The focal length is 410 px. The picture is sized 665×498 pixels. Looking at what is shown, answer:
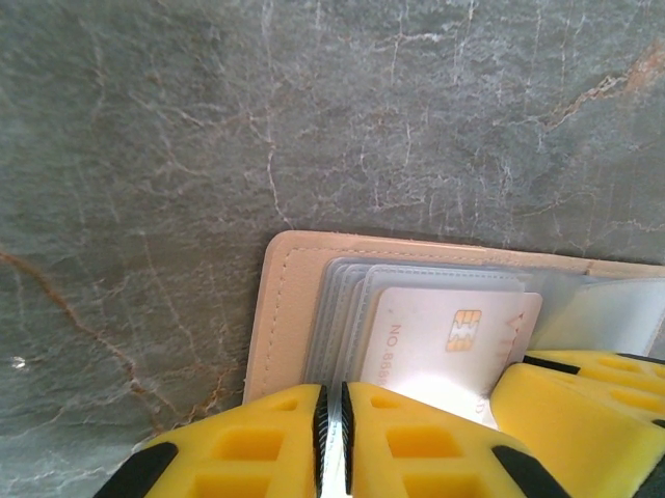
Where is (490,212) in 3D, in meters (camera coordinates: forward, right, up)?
(0.105, 0.042, 0.010)

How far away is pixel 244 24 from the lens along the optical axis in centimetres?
6.7

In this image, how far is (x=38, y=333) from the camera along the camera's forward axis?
0.071 m

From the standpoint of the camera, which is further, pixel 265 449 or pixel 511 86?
pixel 511 86

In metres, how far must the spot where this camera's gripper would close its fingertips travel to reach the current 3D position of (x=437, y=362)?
0.029

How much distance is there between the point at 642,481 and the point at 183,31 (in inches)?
4.58

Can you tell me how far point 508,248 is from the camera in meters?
0.112

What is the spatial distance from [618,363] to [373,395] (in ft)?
0.280

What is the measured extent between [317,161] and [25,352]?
0.207 feet

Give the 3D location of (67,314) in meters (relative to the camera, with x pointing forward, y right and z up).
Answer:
(0.072, -0.046, -0.012)

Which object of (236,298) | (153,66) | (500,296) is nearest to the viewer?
(153,66)

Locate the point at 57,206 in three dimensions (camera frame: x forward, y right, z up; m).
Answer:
(0.066, -0.044, 0.007)

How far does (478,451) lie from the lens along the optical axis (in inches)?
2.41

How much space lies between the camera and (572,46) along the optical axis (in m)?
0.096

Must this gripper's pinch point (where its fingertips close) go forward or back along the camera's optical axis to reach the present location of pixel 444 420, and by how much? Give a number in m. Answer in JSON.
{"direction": "back", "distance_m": 0.023}

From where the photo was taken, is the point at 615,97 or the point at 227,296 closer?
the point at 227,296

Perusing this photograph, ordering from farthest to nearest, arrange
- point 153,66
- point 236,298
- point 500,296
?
point 500,296 > point 236,298 > point 153,66

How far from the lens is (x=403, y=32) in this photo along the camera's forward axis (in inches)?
3.09

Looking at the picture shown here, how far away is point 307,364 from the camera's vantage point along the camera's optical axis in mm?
92

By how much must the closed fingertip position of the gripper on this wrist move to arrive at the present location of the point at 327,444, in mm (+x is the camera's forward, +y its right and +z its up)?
(6, -1, -13)

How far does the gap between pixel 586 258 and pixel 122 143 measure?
127 millimetres

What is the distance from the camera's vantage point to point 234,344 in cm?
8.8

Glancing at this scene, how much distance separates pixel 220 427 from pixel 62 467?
0.040 meters

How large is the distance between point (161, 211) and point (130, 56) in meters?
0.025

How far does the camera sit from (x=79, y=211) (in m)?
0.067

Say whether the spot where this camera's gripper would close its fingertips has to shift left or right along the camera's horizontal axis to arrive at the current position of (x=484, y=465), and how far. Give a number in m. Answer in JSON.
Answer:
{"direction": "right", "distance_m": 0.021}
